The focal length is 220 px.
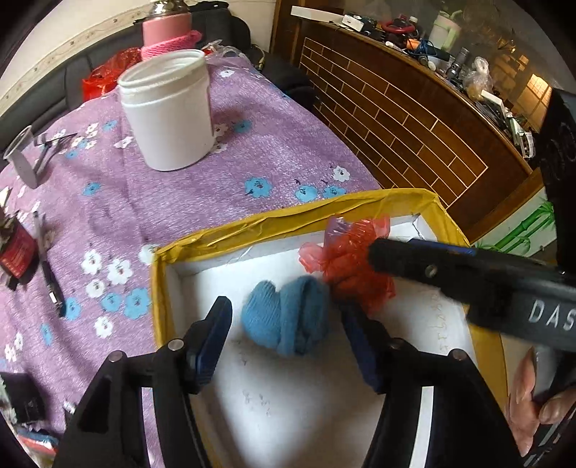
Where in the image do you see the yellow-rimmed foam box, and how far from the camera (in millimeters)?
(288, 219), 143 millimeters

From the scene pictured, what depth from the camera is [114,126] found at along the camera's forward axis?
223mm

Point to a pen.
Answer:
(50, 277)

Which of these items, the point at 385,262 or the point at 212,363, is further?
the point at 385,262

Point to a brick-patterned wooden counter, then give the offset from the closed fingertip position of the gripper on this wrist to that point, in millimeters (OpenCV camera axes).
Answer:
[413,126], offset (404, -406, 421)

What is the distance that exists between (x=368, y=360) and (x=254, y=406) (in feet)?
0.319

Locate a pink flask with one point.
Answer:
(166, 32)

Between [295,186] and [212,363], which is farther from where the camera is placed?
[295,186]

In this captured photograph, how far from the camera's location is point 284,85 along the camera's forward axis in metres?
0.782

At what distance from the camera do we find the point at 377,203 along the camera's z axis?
15.9cm

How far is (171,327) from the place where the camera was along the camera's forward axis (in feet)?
0.372

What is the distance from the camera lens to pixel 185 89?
0.131m

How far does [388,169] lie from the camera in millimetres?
732

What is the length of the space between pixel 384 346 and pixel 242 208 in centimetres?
15.4

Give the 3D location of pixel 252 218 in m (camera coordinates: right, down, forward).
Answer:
(-0.022, -0.015, 0.135)

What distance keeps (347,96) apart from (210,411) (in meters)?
0.955

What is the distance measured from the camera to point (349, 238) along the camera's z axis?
140mm

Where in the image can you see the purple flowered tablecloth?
[234,169]

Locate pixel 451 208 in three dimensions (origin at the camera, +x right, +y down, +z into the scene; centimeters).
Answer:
(55.3, -11.2, 58.8)

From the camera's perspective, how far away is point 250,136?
8.70 inches

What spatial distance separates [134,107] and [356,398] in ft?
0.933

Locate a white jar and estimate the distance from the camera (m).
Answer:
(169, 111), 0.139 m

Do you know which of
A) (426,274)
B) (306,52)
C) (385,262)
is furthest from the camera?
(306,52)
